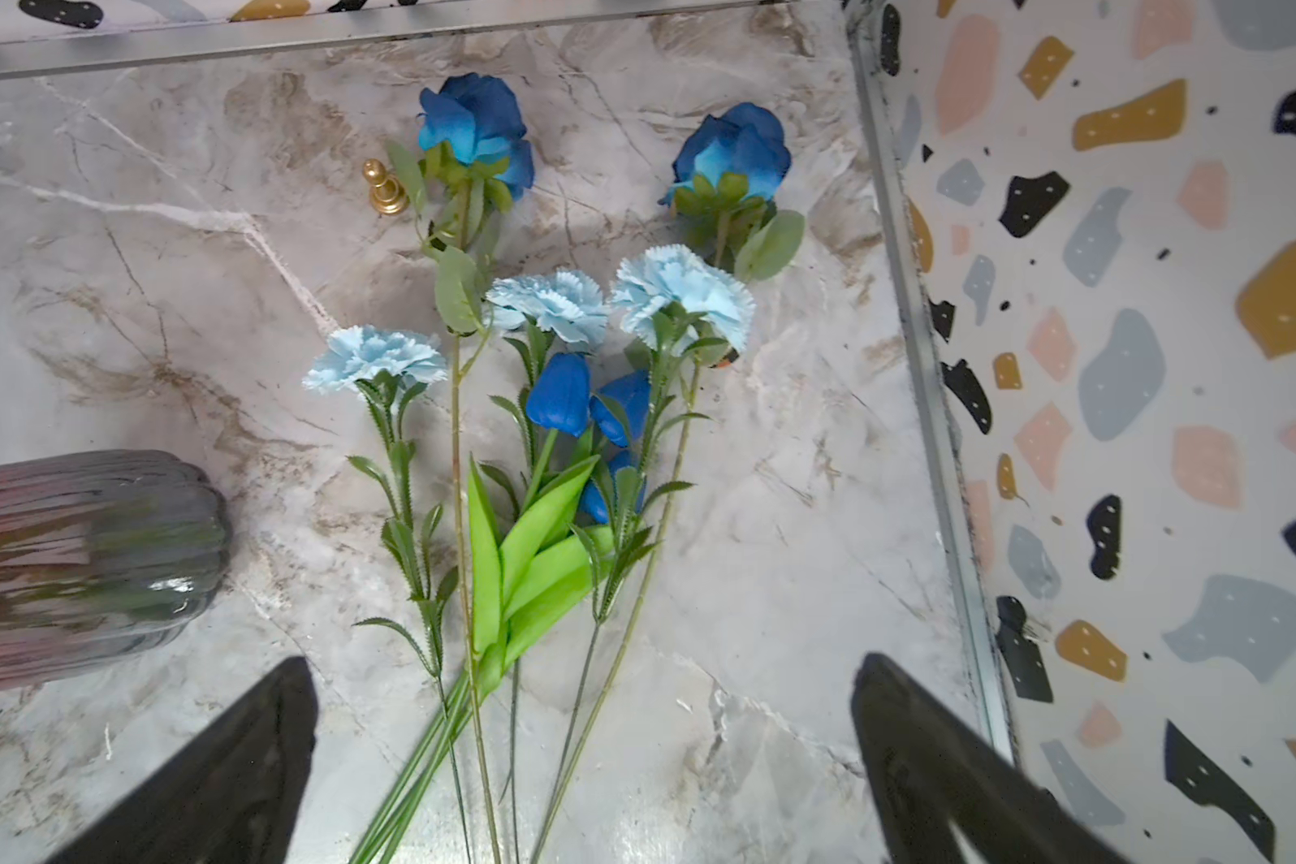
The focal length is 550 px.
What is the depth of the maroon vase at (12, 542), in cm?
21.3
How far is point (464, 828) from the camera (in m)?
0.29
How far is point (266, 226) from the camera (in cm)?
35.3
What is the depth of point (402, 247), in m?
0.35
